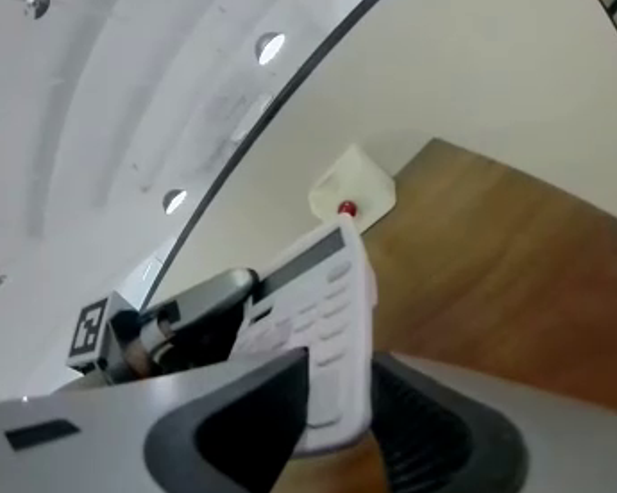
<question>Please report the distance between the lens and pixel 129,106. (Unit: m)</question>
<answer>3.187 m.</answer>
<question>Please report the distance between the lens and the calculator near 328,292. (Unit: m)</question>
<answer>0.153 m.</answer>
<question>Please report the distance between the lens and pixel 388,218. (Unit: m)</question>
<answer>0.391 m.</answer>
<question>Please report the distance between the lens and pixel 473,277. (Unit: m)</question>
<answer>0.188 m.</answer>
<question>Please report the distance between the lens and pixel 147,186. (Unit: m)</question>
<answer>4.232 m.</answer>
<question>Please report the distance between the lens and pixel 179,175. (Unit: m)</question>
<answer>4.346 m.</answer>
